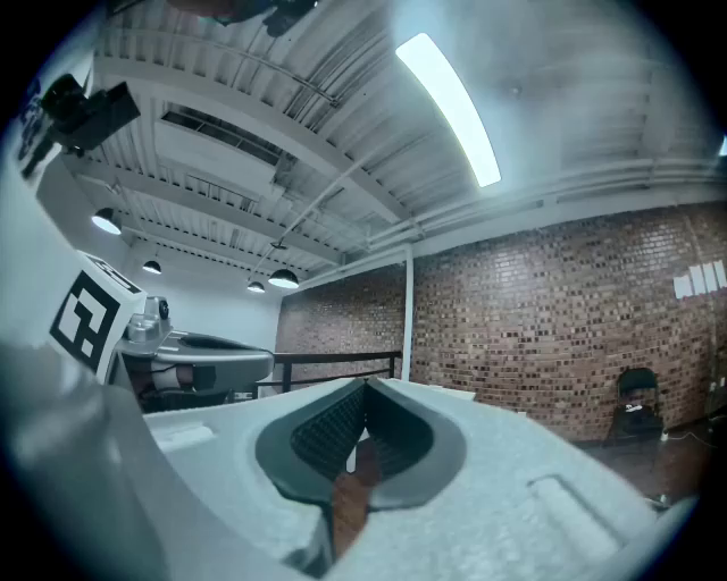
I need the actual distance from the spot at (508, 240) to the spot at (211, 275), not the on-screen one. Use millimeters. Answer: 6962 millimeters or so.
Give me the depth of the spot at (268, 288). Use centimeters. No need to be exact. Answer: Roughly 560 centimeters.
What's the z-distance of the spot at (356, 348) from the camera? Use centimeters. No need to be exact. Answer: Close to 295 centimeters.
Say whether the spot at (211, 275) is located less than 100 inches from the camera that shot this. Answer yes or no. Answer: no
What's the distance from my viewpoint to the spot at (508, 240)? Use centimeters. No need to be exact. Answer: 163 centimeters.
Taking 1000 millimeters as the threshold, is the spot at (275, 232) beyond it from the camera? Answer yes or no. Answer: yes
